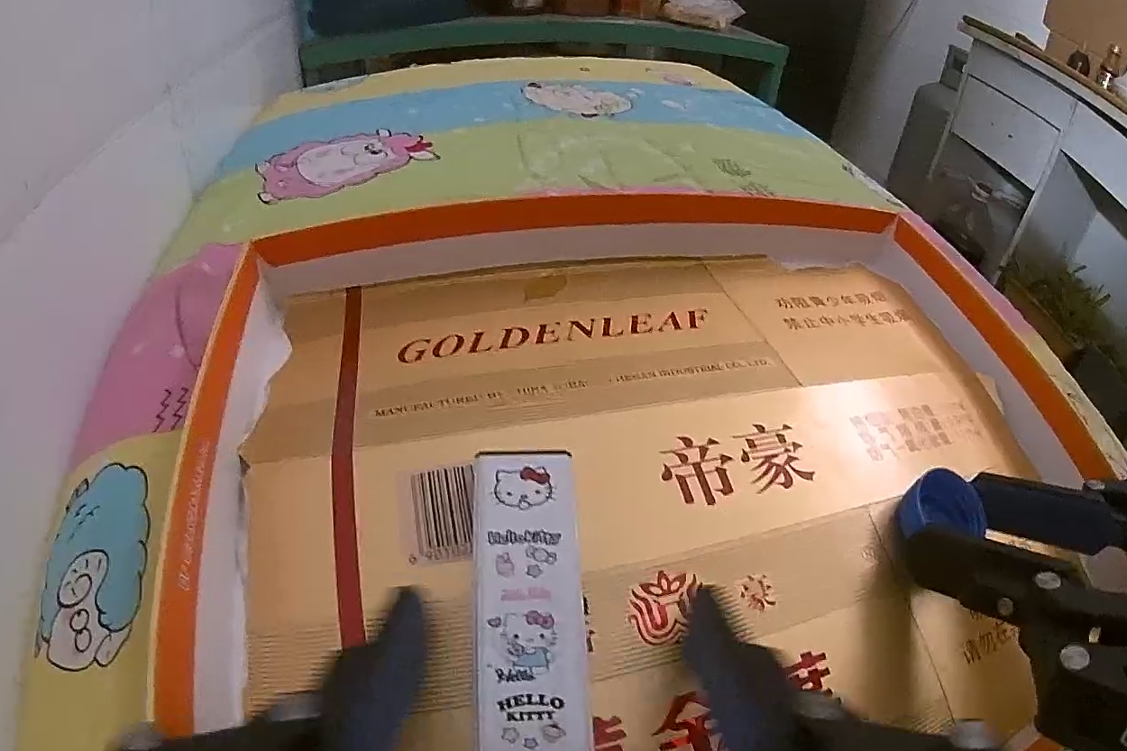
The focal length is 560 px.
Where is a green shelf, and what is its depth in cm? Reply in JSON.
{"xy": [547, 31], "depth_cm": 66.3}
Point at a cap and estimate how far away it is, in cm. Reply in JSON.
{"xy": [941, 509], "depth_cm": 14.2}
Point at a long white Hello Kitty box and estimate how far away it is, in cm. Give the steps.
Position in the image: (534, 613)
Edges: (472, 615), (584, 612)
Size in the image = sqrt((584 - 472)**2 + (615 - 612)**2) = 112 px
True size ~ 2.4 cm
Distance = focal length * true size / size in the image = 560 * 2.4 / 112 = 12.0 cm
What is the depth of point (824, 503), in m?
0.151
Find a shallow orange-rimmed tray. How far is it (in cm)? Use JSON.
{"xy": [566, 219], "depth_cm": 20.3}
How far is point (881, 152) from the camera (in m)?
1.663
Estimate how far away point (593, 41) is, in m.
0.690
